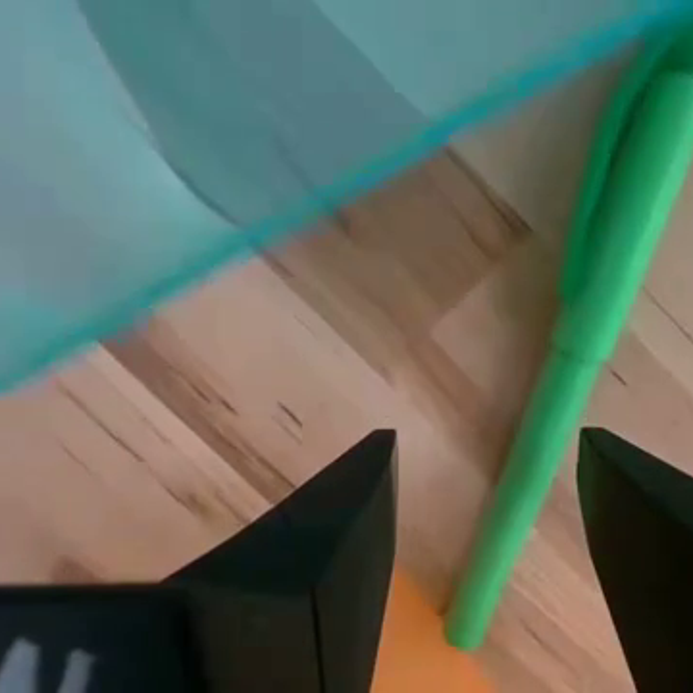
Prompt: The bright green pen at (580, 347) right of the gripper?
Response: yes

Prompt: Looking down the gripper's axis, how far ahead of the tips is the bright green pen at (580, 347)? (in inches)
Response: That'd be 0.6 inches.

